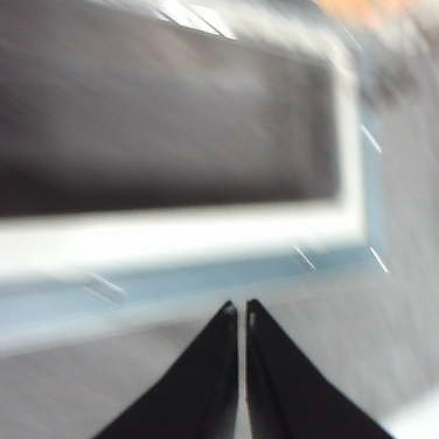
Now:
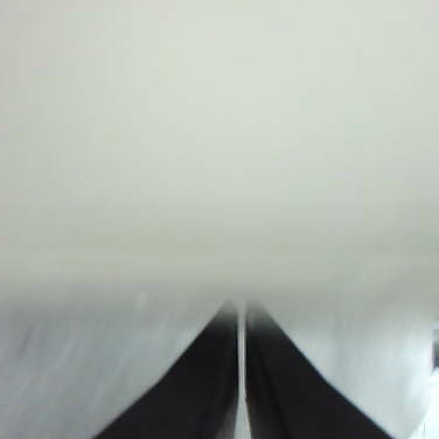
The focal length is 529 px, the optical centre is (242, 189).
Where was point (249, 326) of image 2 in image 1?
on the gripper
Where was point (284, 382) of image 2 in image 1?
on the gripper
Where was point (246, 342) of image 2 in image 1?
on the gripper
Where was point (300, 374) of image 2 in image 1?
on the gripper
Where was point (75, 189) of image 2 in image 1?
out of view
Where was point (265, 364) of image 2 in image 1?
on the gripper
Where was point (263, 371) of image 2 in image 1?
on the gripper
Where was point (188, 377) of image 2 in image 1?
on the gripper
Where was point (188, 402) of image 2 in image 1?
on the gripper
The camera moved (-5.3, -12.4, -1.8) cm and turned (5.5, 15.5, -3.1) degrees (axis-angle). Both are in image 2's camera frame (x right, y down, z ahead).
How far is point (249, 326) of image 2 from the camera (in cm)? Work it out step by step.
In image 1: it moves with the camera, so can't triangulate
Depth by eye ≈ 10.3 cm
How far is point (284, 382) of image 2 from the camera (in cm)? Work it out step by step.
In image 1: it moves with the camera, so can't triangulate
Depth by eye ≈ 8.3 cm
